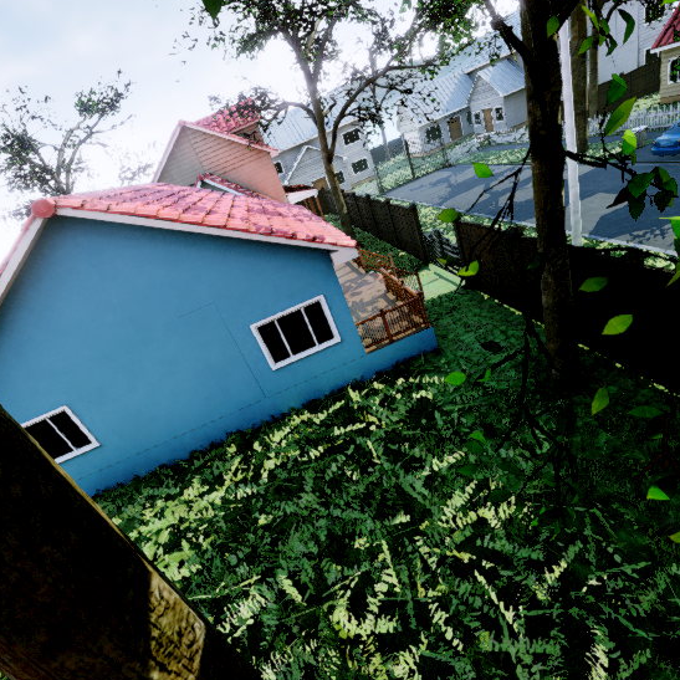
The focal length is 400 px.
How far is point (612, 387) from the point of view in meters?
8.14

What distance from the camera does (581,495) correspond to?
20.9 ft

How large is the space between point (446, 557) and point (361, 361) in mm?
5631

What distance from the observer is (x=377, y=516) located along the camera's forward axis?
7.34 m

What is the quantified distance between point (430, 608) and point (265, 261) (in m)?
7.58

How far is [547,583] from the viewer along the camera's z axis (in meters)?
5.53

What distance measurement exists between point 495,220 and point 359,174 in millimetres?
46579

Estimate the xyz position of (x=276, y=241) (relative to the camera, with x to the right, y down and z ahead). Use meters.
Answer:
(-1.44, -2.20, 9.08)

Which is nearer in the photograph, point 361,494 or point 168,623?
point 168,623

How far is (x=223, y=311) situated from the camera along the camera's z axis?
31.9 feet

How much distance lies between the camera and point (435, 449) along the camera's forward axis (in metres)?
8.38

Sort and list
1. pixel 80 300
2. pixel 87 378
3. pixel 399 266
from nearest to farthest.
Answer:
pixel 80 300, pixel 87 378, pixel 399 266

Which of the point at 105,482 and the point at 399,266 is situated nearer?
the point at 105,482

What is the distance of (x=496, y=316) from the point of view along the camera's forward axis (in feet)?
39.4

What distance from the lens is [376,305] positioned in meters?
13.7

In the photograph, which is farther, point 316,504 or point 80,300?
point 80,300

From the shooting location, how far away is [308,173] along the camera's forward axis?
41.5 metres

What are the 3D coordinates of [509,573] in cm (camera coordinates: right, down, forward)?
(241, 334, 558)

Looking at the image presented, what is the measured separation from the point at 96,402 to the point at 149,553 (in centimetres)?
403

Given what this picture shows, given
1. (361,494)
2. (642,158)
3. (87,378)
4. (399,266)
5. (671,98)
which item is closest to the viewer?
(361,494)

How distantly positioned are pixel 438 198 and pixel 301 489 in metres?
24.9

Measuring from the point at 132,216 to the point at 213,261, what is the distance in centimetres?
182

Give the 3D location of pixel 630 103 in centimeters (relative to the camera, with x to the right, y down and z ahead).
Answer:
(120, -98, 173)
